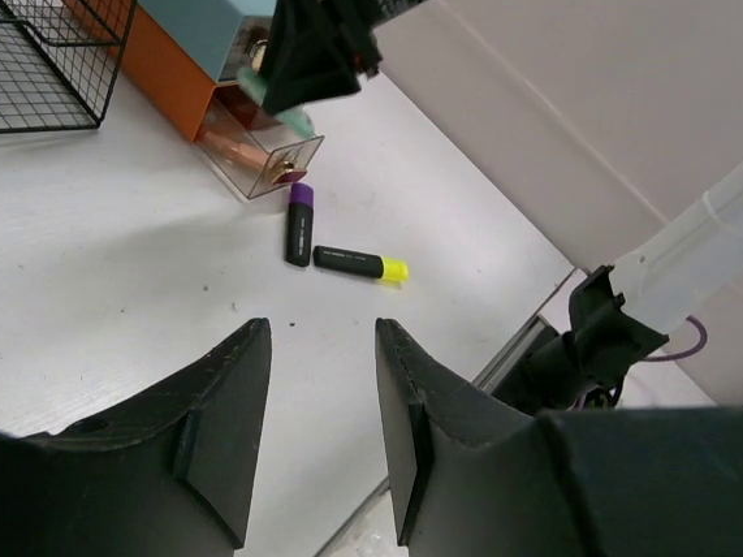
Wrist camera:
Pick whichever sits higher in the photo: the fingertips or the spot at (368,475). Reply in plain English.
In the photo, the fingertips appear higher than the spot at (368,475).
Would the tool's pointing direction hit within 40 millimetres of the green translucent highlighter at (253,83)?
nope
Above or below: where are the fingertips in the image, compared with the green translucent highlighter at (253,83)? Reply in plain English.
In the image, the fingertips are below the green translucent highlighter at (253,83).
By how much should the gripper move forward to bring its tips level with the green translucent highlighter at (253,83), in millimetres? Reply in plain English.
The green translucent highlighter at (253,83) lies ahead of the gripper tips, along the gripper axis, by 284 millimetres.
